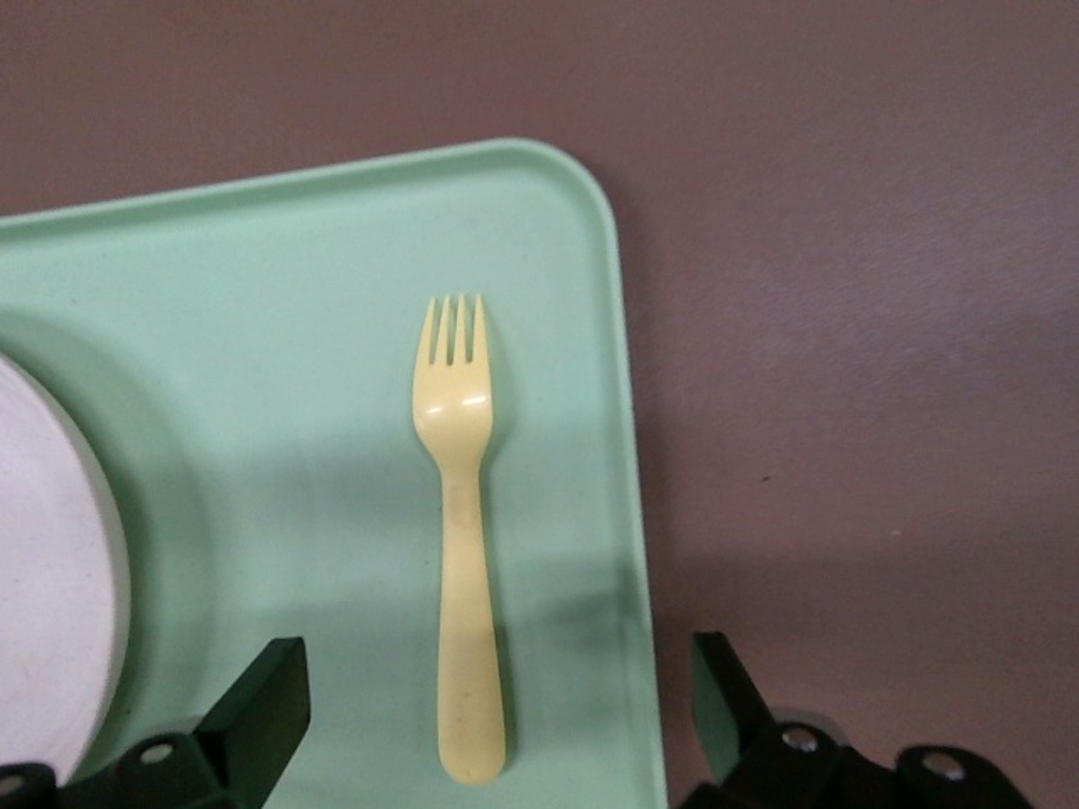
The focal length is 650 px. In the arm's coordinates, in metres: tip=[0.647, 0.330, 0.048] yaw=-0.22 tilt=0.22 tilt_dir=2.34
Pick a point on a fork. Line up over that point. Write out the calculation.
Fork: pixel (450, 383)
Spot straight below the gripper: (534, 593)
Error right in the picture ≈ -0.023 m
Error up in the picture ≈ 0.068 m
Picture right, in the arm's axes = (cos(yaw), sin(yaw)) = (cos(-0.22), sin(-0.22)) = (0.976, -0.218)
Picture up, in the arm's axes = (-sin(yaw), cos(yaw)) = (0.218, 0.976)
Move = error right × picture right + error up × picture up = -0.023 × (0.976, -0.218) + 0.068 × (0.218, 0.976) = (-0.008, 0.071) m
Goal = tip + move = (0.647, 0.330) + (-0.008, 0.071) = (0.639, 0.401) m
Length of the move = √((-0.008)² + 0.071²) = 0.071 m
Already lined up (within 0.02 m)? 0.071 ≥ 0.02, so no
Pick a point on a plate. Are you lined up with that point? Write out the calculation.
Plate: pixel (64, 605)
Spot straight below the gripper: (534, 593)
Error right in the picture ≈ -0.167 m
Error up in the picture ≈ -0.009 m
Picture right, in the arm's axes = (cos(yaw), sin(yaw)) = (cos(-0.22), sin(-0.22)) = (0.976, -0.218)
Picture up, in the arm's axes = (-sin(yaw), cos(yaw)) = (0.218, 0.976)
Move = error right × picture right + error up × picture up = -0.167 × (0.976, -0.218) + (-0.009) × (0.218, 0.976) = (-0.165, 0.028) m
Goal = tip + move = (0.647, 0.330) + (-0.165, 0.028) = (0.482, 0.358) m
Length of the move = √((-0.165)² + 0.028²) = 0.167 m
Lined up (within 0.02 m)? 0.167 ≥ 0.02, so no
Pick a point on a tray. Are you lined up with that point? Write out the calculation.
Tray: pixel (223, 332)
Spot straight below the gripper: (534, 593)
Error right in the picture ≈ -0.107 m
Error up in the picture ≈ 0.087 m
Picture right, in the arm's axes = (cos(yaw), sin(yaw)) = (cos(-0.22), sin(-0.22)) = (0.976, -0.218)
Picture up, in the arm's axes = (-sin(yaw), cos(yaw)) = (0.218, 0.976)
Move = error right × picture right + error up × picture up = -0.107 × (0.976, -0.218) + 0.087 × (0.218, 0.976) = (-0.085, 0.108) m
Goal = tip + move = (0.647, 0.330) + (-0.085, 0.108) = (0.562, 0.438) m
Length of the move = √((-0.085)² + 0.108²) = 0.137 m
Lined up (within 0.02 m)? 0.137 ≥ 0.02, so no
